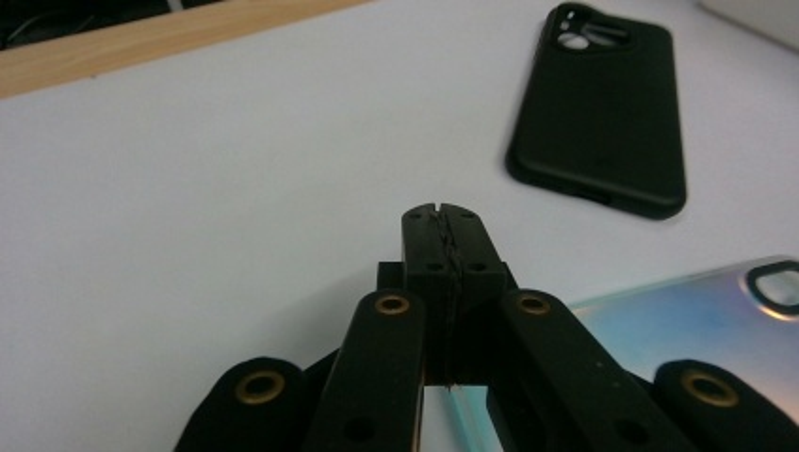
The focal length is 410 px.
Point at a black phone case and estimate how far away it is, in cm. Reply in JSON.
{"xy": [594, 149], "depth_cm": 18.4}
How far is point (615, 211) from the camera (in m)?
0.176
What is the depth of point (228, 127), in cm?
20.1
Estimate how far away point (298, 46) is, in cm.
24.7
